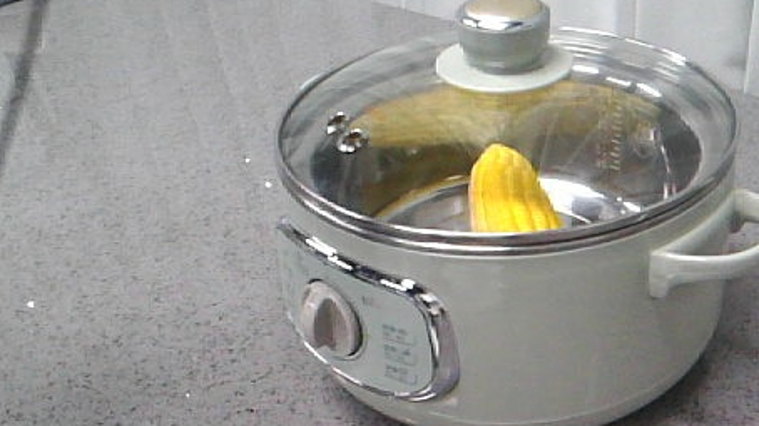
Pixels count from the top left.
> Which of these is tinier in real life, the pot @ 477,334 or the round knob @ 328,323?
The round knob.
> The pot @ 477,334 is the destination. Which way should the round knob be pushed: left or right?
Right.
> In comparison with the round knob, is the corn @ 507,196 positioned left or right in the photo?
Right.
